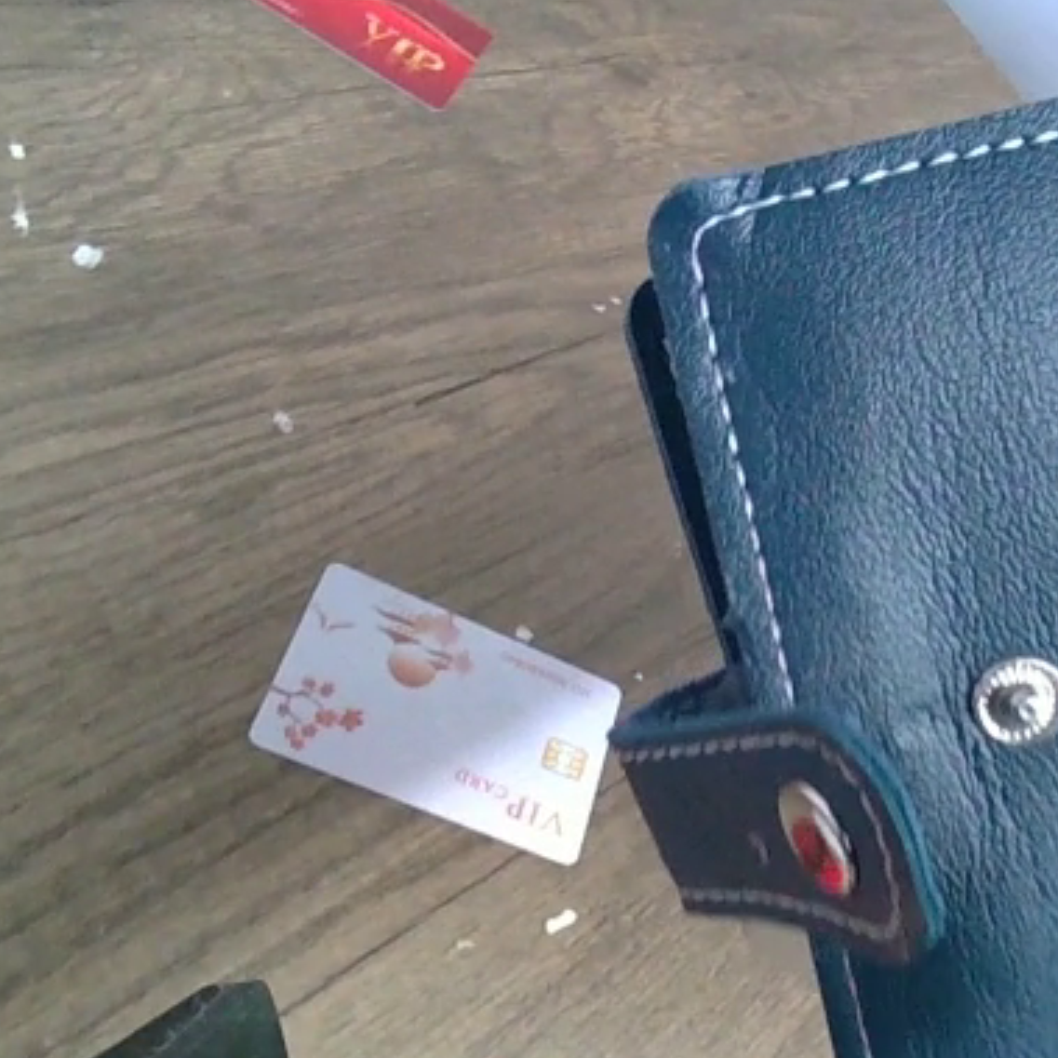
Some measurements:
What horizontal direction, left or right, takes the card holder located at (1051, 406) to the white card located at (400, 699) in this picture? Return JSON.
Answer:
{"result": "left"}
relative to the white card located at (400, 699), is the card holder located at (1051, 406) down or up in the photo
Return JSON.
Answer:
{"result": "up"}
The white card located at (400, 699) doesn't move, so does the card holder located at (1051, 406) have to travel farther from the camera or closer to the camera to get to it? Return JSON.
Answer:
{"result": "farther"}
